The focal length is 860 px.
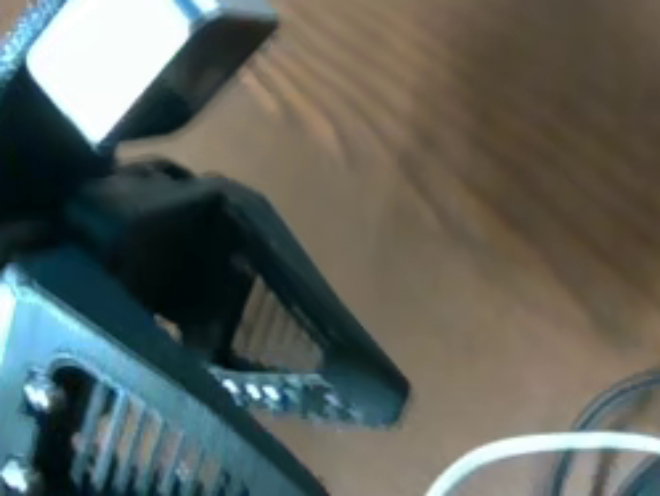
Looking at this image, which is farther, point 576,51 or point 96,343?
point 576,51

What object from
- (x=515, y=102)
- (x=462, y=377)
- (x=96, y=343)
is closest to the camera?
(x=96, y=343)

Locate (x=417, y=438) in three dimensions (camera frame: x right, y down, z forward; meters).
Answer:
(0.036, 0.078, 0.346)

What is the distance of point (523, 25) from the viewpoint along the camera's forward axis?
379 millimetres

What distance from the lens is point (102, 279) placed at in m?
0.19

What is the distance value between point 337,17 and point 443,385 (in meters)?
0.21

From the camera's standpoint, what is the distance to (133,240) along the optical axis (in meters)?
0.21

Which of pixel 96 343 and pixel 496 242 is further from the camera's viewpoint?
pixel 496 242

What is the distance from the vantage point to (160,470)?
175 millimetres

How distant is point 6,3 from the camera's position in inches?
29.59

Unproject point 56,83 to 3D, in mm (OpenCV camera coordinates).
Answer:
(-58, -35, 190)

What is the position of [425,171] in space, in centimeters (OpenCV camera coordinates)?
(4.4, -3.4, 38.9)

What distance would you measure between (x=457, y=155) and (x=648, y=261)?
4.15 inches

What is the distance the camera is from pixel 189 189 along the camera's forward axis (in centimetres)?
24.5

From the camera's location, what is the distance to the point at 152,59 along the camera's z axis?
0.18 meters

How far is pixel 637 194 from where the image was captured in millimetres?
316

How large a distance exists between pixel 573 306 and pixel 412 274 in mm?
80

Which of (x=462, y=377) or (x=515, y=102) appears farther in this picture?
(x=515, y=102)

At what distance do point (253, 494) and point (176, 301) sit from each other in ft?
0.30

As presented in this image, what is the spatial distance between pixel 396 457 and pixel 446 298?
0.07 metres

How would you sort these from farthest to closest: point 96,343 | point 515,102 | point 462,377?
point 515,102
point 462,377
point 96,343

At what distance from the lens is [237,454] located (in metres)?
0.17

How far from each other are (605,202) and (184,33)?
0.20m
